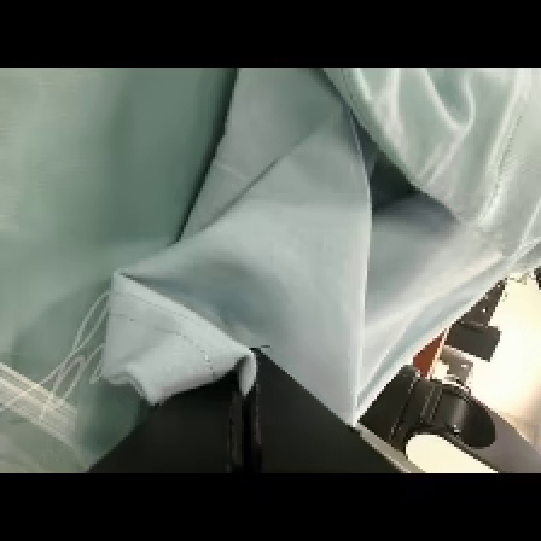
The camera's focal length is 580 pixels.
- At what distance from the camera does the point at (155, 150) appear? No need to be exact. Spell it out.
- One hundred seventy-five millimetres
- Tell me if the point at (56, 92) is beyond 300 millimetres from the camera. Return a boolean.
- False
- Measure the point at (155, 150) to the point at (64, 165), straight line. No need to be exact. Spell it out.
- Thirty-four millimetres
- From this vantage point, how far off is the point at (61, 278)? No need to be exact. Spell it out.
- One hundred sixty-three millimetres
- Give the depth of the point at (64, 165) relative to the camera. No need to be exact. Spell it out.
- One hundred forty-eight millimetres
- Q: distance between the point at (25, 211) and the point at (126, 148)? No need to be exact. Spell it out.
- Thirty-six millimetres
